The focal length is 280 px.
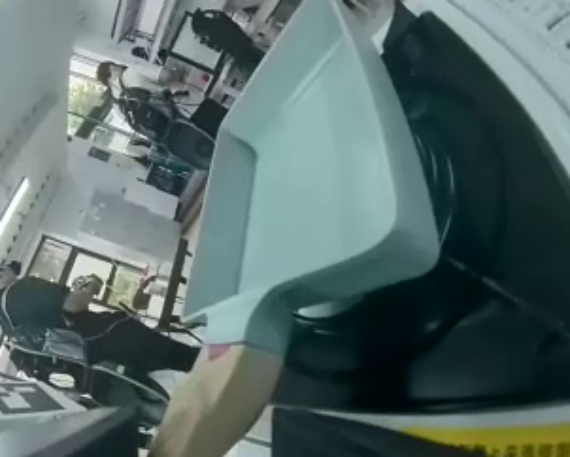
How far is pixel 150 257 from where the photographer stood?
4523 millimetres

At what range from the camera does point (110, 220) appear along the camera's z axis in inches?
171.75

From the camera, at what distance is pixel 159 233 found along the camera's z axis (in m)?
4.84

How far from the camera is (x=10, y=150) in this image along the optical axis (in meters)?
2.44

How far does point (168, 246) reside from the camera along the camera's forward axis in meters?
4.83

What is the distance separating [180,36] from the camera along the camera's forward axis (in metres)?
2.04

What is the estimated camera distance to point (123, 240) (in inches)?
170.83
